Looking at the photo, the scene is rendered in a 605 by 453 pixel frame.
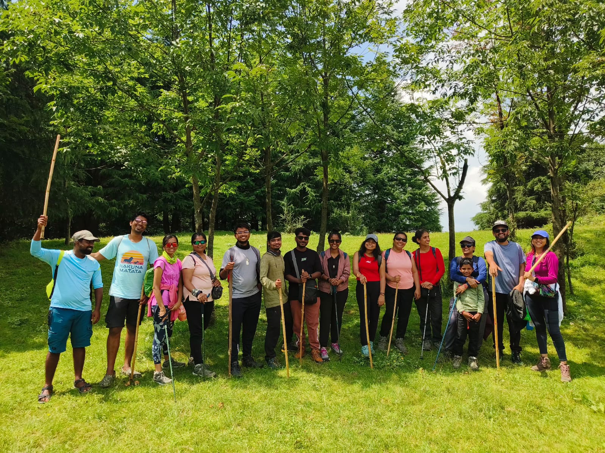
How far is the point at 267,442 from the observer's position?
3816 mm

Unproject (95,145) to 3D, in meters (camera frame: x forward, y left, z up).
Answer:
(7.21, 4.33, 1.70)

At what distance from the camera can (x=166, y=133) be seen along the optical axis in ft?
26.8

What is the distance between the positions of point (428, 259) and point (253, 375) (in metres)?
3.71

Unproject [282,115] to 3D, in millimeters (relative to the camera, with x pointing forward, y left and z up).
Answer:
(7008, 410, 2258)

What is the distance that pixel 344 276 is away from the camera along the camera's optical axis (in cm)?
614

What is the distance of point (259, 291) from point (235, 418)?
1953 mm

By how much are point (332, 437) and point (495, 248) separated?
168 inches

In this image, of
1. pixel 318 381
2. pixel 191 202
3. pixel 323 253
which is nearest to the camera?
pixel 318 381

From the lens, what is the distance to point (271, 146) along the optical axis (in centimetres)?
754

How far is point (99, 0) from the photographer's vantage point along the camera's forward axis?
19.1 ft

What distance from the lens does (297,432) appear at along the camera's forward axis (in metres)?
4.01

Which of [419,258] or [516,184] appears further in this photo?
[516,184]

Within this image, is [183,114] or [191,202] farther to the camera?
[191,202]

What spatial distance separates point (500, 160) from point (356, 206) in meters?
17.6

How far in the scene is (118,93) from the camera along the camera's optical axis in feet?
23.2

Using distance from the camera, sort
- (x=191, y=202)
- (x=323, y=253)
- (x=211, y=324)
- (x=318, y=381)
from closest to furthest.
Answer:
(x=318, y=381)
(x=323, y=253)
(x=211, y=324)
(x=191, y=202)

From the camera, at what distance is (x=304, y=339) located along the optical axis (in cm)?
644

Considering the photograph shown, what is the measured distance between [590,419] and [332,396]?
3169mm

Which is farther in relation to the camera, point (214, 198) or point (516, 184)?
point (516, 184)

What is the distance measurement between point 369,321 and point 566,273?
796 centimetres

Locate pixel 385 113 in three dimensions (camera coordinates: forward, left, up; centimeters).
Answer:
(843, -202, 276)

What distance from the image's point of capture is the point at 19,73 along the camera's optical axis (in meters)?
10.4
